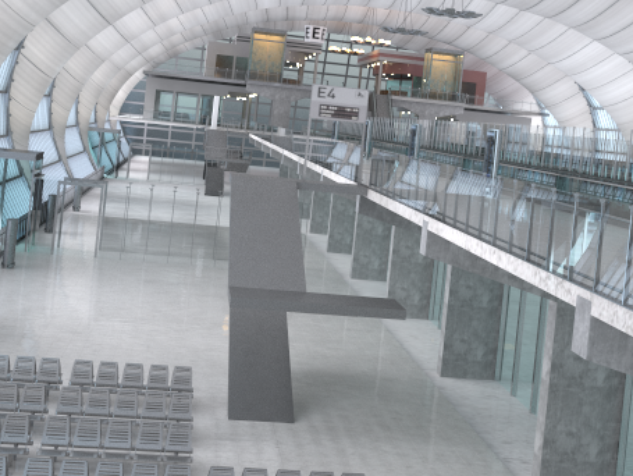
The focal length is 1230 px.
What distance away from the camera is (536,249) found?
16225 millimetres

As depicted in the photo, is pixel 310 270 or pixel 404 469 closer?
pixel 404 469

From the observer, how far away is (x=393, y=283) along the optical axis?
4423cm

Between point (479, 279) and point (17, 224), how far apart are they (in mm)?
20398

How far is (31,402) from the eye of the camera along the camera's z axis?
984 inches

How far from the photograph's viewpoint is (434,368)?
35.6 meters

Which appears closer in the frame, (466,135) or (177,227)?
(466,135)

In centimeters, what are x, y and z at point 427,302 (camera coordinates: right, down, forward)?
(400, 231, 4445)

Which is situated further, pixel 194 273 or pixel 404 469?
pixel 194 273

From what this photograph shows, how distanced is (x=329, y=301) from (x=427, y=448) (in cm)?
374

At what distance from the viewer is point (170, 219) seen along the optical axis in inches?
2075

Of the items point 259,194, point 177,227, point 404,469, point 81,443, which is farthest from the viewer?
point 177,227

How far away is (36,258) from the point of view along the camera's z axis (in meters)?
50.7

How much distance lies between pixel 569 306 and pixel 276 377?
7.82 m

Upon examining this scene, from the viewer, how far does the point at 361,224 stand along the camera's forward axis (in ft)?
177

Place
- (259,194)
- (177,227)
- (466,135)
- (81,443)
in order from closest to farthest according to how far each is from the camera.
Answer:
1. (81,443)
2. (259,194)
3. (466,135)
4. (177,227)

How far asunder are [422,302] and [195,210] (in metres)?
12.7

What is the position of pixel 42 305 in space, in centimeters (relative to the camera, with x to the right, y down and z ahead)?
(-848, 204, 3971)

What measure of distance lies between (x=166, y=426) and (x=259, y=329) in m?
6.23

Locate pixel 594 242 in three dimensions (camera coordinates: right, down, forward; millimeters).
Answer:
(3162, 63, 13886)

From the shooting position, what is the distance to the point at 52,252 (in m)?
52.4

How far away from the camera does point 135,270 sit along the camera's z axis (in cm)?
4970

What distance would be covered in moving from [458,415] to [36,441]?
10.0m
